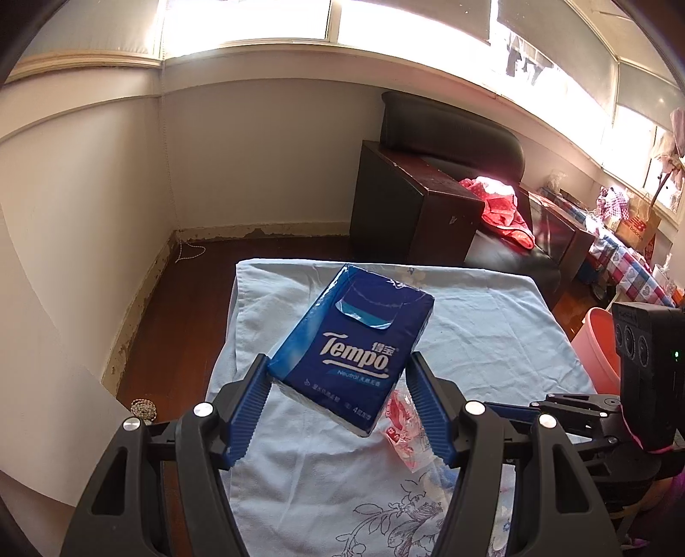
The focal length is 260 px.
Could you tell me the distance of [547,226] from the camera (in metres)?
0.851

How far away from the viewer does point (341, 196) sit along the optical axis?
4.239 ft

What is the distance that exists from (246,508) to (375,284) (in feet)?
0.640

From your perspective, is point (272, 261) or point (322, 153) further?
point (322, 153)

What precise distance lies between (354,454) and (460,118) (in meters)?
1.304

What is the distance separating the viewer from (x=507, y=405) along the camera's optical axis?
16.3 centimetres

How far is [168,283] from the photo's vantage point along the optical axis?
38.98 inches

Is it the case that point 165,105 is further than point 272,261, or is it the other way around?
point 165,105

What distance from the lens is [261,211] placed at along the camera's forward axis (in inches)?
49.66

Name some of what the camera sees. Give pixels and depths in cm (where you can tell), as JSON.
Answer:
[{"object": "pink bucket", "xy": [595, 342]}, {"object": "wrapper", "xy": [402, 423], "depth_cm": 21.3}, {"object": "black armchair", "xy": [453, 128], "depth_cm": 93.2}, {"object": "red cloth", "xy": [501, 210], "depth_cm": 89.0}, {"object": "dark wooden cabinet", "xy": [410, 210], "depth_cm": 65.0}, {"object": "blue Tempo tissue pack", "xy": [355, 342], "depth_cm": 11.3}]

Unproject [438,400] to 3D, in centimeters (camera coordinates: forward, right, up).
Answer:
(8.2, 3.4, -3.8)

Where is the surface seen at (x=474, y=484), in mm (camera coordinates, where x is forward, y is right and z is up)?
(45, 32, -47)

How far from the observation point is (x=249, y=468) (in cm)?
17.0

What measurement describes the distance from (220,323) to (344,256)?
69.2 cm

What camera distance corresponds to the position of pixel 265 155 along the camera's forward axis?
105.0cm

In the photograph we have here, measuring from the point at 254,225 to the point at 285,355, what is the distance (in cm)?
132.3

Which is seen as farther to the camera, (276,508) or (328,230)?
(328,230)

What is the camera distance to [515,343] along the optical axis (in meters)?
0.319
